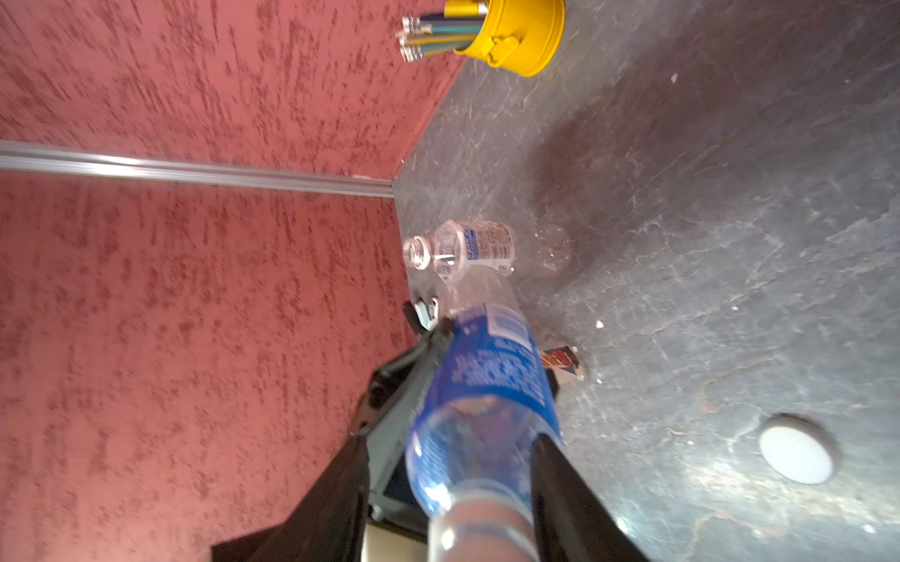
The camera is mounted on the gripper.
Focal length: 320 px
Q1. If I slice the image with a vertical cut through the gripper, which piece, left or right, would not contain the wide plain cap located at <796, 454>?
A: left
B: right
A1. A

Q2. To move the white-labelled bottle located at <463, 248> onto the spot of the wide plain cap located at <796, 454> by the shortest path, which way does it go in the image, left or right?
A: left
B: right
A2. B

